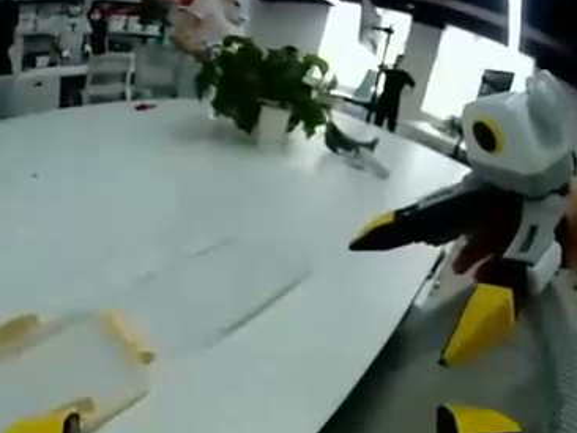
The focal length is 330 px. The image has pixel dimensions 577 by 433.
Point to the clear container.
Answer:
(43, 370)

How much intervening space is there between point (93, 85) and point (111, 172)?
8.344 feet

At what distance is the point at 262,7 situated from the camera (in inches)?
229.27

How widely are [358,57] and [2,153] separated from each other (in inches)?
219.08

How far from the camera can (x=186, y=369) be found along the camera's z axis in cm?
24.5

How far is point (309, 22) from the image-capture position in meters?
5.47

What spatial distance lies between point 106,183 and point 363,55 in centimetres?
553.4

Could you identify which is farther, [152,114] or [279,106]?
[152,114]

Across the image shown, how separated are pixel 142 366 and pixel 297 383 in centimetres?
13.2

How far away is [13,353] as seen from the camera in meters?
0.19

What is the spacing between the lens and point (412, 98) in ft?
16.86

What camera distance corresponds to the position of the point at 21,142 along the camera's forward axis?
605mm

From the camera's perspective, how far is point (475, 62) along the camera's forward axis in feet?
14.47

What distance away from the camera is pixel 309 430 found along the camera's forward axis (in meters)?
0.22

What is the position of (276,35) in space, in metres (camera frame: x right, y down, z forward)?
(-0.156, -3.546, 5.841)

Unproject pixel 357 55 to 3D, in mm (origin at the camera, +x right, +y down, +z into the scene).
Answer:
(1190, -2742, 5142)

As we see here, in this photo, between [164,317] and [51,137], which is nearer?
[164,317]

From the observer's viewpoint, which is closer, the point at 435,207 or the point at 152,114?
the point at 435,207
